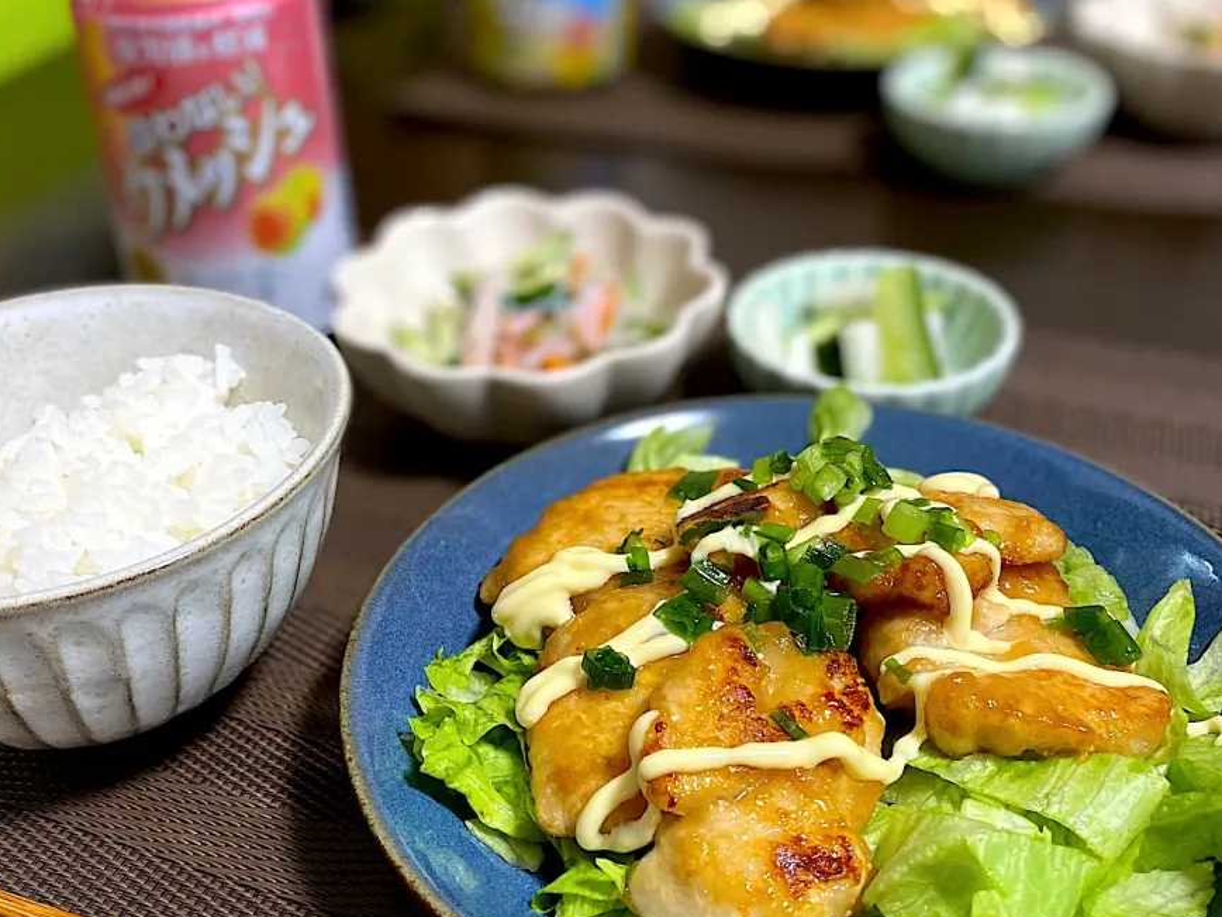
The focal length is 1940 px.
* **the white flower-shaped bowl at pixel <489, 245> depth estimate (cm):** 60
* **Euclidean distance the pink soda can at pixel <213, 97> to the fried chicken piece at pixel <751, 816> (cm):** 27
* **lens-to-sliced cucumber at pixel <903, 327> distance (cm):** 54
